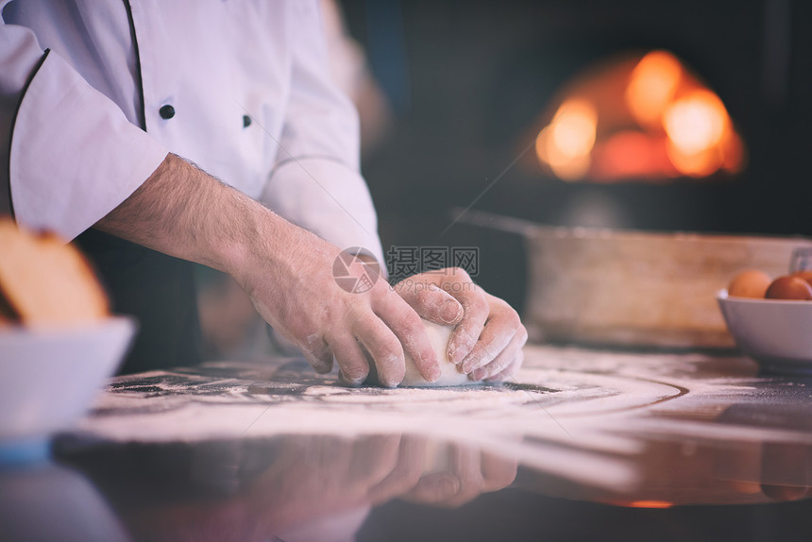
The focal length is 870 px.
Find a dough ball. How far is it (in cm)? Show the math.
Location: (442, 357)
Edges: (369, 373), (448, 358)
Apparent size = sqrt((448 - 369)^2 + (373 - 358)^2) = 80 px
Real size: about 6.5 cm
Depth = focal length * real size / apparent size = 870 * 6.5 / 80 = 70.7 cm
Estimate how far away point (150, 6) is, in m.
0.791
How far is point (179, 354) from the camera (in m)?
0.876
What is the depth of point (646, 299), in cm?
99.1
